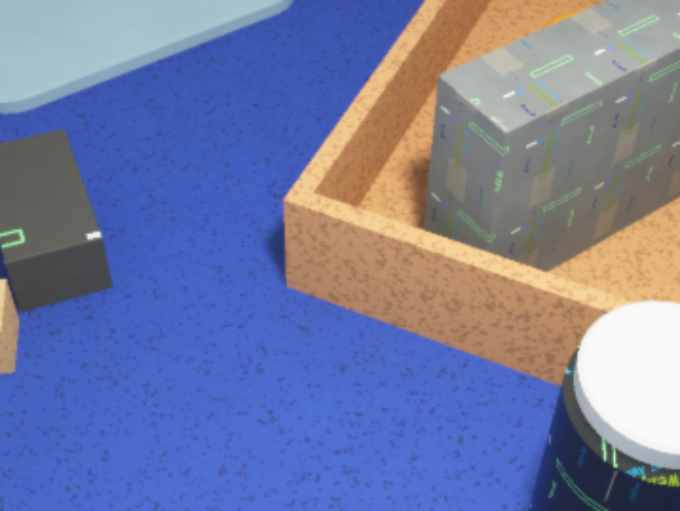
Could you figure out which of the jar at x=642, y=456 and the box at x=44, y=219 is farther away? Answer: box
Could you figure out which of the point at x=228, y=50 and the point at x=618, y=253 is farther away? Answer: point at x=228, y=50
Could you figure out which of the point at x=663, y=170 and the point at x=84, y=2 is farther away? Answer: point at x=84, y=2
